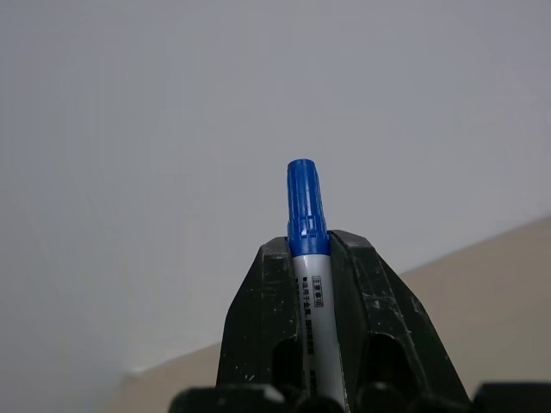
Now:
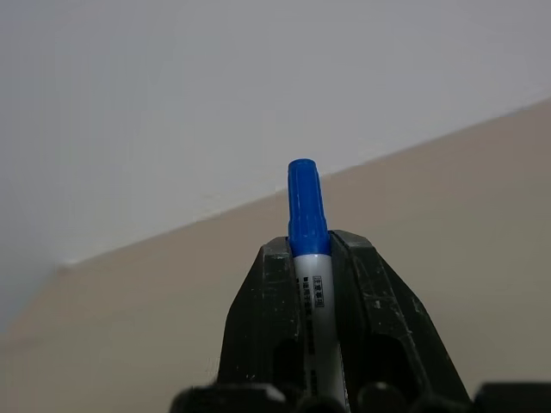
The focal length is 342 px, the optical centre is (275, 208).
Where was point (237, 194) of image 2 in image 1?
hidden
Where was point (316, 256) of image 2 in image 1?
moved
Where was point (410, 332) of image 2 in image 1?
on the gripper
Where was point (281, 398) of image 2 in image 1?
on the gripper
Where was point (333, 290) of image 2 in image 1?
on the gripper
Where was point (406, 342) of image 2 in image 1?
on the gripper
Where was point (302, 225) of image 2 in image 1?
on the gripper
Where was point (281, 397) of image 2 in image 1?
on the gripper
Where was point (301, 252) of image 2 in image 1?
on the gripper
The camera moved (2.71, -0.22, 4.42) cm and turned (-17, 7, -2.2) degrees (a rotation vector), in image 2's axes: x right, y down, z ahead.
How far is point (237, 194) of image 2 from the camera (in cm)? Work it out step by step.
Same point in image 1: hidden, so can't triangulate
Estimated depth ≈ 52.7 cm
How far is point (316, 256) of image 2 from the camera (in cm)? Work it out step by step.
Same point in image 1: it moved, so can't triangulate
Estimated depth ≈ 9.0 cm
